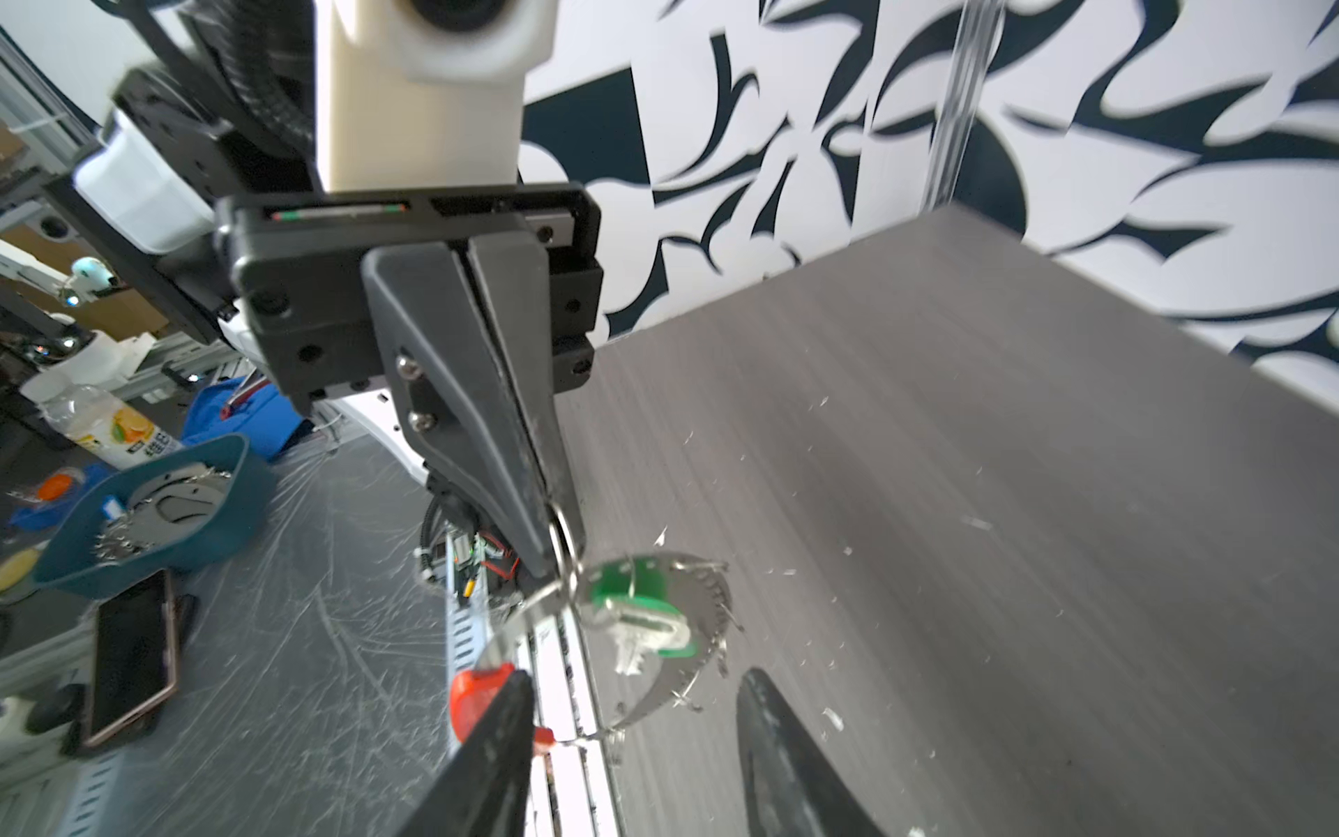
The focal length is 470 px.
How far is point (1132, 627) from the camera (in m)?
0.355
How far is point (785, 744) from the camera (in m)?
0.071
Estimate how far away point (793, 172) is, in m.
0.699
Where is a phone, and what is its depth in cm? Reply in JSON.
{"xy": [137, 649], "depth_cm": 50.0}
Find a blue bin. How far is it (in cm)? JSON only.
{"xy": [91, 577], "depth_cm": 54.1}
